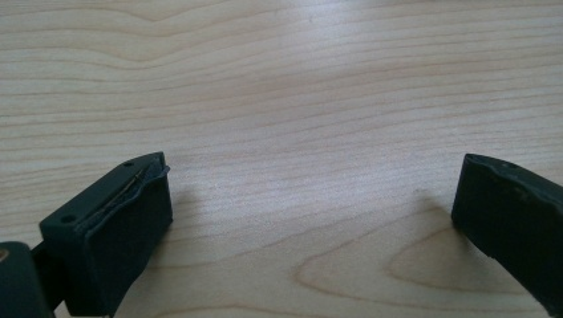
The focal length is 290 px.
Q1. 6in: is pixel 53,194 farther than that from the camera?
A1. no

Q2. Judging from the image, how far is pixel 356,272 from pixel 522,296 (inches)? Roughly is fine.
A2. 2in

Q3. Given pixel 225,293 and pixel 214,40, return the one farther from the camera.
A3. pixel 214,40

